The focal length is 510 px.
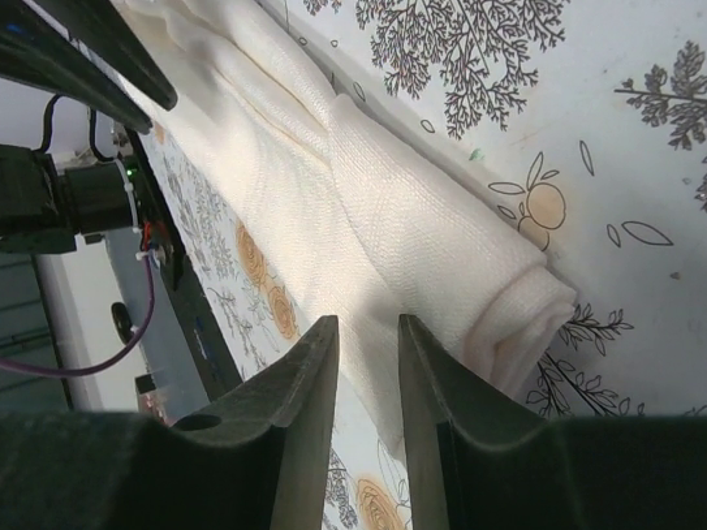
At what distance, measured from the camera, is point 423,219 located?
0.126 m

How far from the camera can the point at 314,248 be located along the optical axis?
17.9 centimetres

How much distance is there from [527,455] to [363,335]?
0.126 meters

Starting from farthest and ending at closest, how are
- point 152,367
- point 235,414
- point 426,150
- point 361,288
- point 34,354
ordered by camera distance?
point 34,354
point 152,367
point 361,288
point 426,150
point 235,414

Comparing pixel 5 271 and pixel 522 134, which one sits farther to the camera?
pixel 5 271

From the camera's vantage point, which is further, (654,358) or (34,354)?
(34,354)

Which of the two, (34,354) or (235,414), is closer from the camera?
(235,414)

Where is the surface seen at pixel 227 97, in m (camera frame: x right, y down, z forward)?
(-0.051, -0.068, 0.209)

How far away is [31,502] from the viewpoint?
0.105 feet

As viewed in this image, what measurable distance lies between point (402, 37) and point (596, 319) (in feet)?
0.279

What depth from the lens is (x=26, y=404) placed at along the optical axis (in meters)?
2.212

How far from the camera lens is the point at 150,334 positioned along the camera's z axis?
2.381ft

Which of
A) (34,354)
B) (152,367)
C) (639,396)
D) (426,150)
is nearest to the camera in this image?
(639,396)

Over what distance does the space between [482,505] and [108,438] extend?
3.8 centimetres

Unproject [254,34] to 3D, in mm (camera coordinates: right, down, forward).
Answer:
(-36, -83, 185)

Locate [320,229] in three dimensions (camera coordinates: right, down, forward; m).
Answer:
(-0.011, -0.012, 0.174)

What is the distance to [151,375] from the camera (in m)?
0.843

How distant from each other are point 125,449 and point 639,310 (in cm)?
9.1

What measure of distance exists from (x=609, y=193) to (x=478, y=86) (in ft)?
0.130

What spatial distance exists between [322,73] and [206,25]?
8.4cm

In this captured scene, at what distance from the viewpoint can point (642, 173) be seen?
87mm

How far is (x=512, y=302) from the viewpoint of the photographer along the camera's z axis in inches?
4.35

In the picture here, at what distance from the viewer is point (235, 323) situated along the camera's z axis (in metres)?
0.332
